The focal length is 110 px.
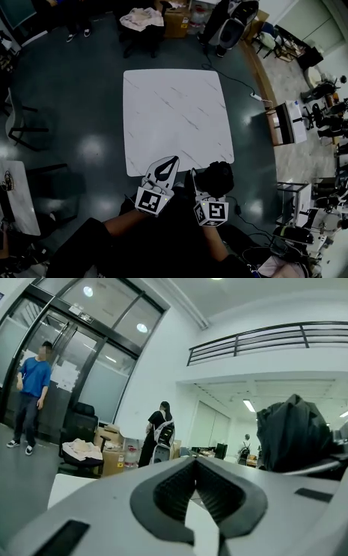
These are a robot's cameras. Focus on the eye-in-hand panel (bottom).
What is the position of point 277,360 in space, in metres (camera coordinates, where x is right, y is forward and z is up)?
(1.756, 1.294, 0.954)

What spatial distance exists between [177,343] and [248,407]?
3020 mm

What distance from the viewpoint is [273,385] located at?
1.935m

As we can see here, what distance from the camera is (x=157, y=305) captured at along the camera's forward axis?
259.3 cm

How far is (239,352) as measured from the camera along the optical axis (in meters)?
2.024

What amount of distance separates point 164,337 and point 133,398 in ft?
6.107

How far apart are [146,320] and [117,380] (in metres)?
1.918

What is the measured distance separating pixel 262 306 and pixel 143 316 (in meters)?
3.433

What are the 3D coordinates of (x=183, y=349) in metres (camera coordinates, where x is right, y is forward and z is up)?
(0.219, 3.124, 2.091)

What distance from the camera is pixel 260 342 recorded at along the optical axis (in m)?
1.629

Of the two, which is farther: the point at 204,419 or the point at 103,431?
the point at 204,419

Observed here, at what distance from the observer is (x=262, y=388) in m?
2.262

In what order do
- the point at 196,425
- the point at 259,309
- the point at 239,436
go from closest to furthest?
the point at 259,309 → the point at 196,425 → the point at 239,436

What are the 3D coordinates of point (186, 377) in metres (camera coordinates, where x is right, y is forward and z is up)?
(0.326, 2.933, 1.067)

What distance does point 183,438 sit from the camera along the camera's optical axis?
3.687 meters

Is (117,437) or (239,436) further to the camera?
(239,436)

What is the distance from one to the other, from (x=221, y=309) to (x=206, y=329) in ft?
2.802

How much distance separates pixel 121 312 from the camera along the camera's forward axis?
2.149 meters

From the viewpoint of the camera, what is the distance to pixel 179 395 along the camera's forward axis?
3.356 meters

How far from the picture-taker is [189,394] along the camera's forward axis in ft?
11.734

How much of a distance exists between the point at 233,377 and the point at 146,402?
2.092 metres

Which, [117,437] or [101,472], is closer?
[101,472]

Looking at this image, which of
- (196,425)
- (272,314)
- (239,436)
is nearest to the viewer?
(272,314)
